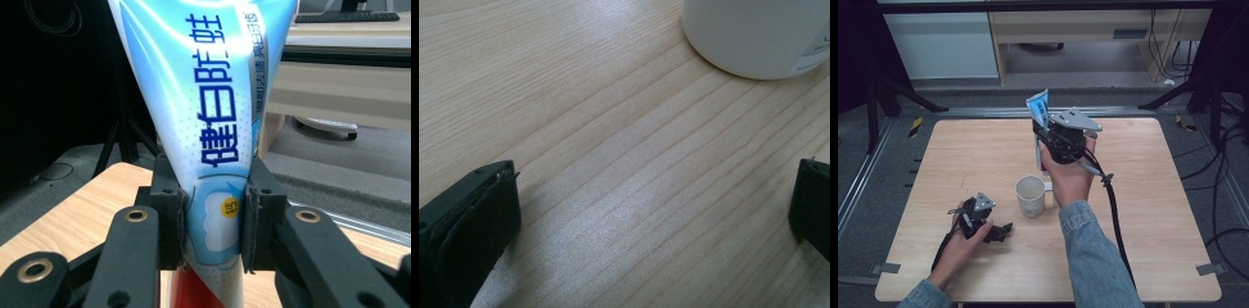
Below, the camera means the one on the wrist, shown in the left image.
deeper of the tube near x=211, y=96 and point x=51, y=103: Point x=51, y=103.
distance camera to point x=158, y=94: 0.08 m.
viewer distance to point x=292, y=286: 0.07 m.
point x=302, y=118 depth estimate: 2.01 m.
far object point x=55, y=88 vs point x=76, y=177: Point x=76, y=177.
